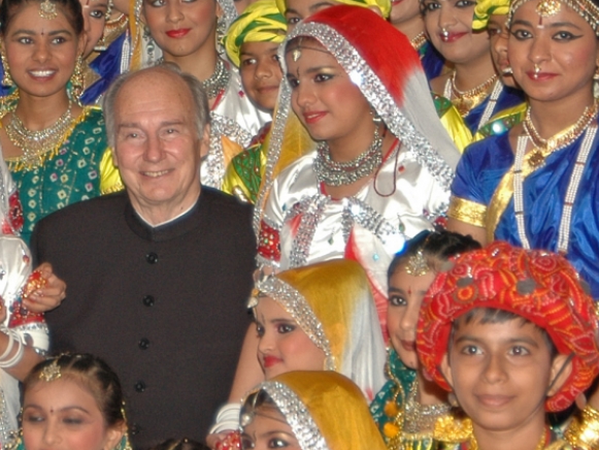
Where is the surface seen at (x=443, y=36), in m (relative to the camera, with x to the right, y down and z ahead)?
(0.47, -0.62, 5.32)

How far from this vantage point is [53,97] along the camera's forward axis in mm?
5174

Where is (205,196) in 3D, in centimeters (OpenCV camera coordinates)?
(-27, -8, 465)

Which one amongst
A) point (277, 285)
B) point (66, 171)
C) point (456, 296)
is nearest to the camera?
point (456, 296)

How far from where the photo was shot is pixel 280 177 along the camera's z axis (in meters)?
4.79

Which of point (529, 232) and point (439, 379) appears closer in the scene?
point (439, 379)

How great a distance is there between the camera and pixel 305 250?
179 inches

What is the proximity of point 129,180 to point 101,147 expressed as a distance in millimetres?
595

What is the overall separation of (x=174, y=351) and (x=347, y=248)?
57cm

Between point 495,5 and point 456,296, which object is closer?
point 456,296

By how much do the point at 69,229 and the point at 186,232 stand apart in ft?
1.16

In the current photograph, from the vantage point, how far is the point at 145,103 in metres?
4.54

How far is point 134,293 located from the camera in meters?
4.49

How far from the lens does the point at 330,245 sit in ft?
14.9

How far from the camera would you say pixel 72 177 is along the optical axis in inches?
200

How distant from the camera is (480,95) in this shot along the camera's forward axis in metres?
5.40

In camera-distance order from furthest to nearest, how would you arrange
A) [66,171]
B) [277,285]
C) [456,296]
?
[66,171] → [277,285] → [456,296]

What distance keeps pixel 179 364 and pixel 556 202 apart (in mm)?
1113

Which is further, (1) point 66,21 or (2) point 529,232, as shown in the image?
(1) point 66,21

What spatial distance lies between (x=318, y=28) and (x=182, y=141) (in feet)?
1.73

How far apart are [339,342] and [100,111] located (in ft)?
4.75

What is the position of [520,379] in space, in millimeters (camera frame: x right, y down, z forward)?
(431, 302, 3152)

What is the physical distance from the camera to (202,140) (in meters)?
4.66
